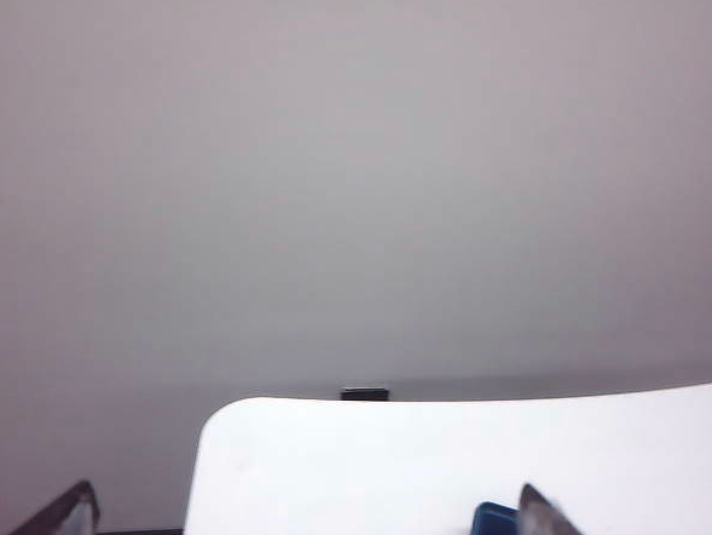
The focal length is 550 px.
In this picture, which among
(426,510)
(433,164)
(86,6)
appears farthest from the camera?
(433,164)

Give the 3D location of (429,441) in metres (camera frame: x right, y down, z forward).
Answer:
(0.067, 0.157, 0.496)

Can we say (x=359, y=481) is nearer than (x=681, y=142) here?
Yes

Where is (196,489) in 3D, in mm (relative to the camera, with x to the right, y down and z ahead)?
(-129, 179, 443)

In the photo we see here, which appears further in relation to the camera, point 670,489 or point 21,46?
point 21,46

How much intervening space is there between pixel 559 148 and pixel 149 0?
1.803 ft

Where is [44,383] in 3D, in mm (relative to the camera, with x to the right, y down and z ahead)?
(-488, 181, 862)

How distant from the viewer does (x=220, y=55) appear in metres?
0.648

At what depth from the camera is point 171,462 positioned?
984mm

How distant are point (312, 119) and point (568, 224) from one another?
420 millimetres

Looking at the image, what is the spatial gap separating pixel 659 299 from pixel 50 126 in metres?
0.947

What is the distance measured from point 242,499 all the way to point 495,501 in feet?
0.663

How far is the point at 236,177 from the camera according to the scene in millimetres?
730

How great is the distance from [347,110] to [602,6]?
33.4 centimetres

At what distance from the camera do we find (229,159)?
2.349ft

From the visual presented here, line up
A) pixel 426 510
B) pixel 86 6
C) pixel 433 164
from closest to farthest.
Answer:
pixel 426 510, pixel 86 6, pixel 433 164

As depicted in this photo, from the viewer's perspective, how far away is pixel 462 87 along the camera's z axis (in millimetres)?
707

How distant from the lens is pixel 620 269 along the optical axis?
0.890 metres

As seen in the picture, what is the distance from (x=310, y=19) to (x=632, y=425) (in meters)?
0.550

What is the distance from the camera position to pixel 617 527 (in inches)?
16.59

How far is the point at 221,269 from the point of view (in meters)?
0.796

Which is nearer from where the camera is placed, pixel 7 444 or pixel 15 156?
pixel 15 156

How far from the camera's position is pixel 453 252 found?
2.746 ft
